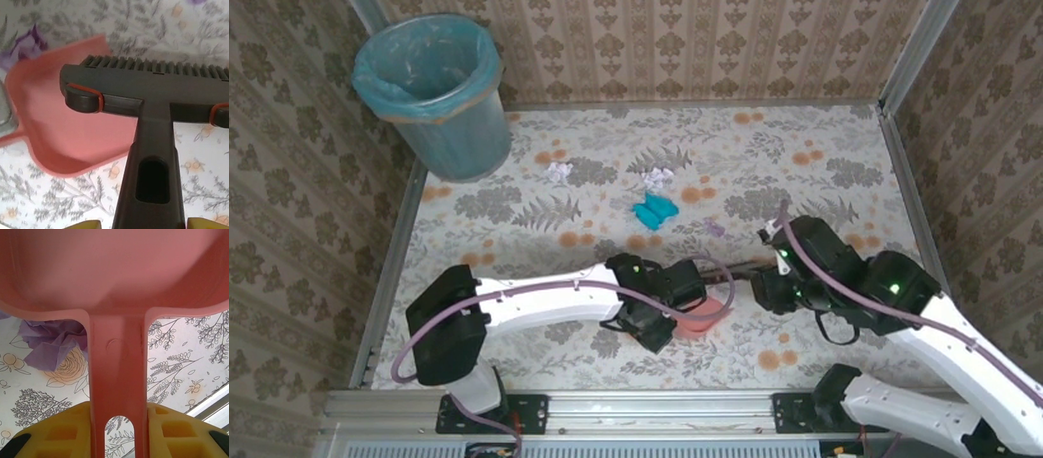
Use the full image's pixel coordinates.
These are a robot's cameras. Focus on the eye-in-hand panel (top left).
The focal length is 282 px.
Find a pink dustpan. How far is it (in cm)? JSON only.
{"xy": [68, 122], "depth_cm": 31.6}
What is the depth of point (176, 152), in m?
0.129
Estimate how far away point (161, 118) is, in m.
0.155
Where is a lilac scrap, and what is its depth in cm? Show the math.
Location: (22, 50)
Edge pixels: (1, 68), (40, 37)
Size in the image = √((40 − 1)² + (68 − 37)²) = 50 px
Actual size ≈ 6.4 cm
Distance from the camera = focal length × actual size ÷ size in the image = 282 × 6.4 ÷ 50 = 36.1 cm
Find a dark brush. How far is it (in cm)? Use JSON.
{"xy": [157, 85], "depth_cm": 19.5}
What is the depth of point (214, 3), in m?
0.327
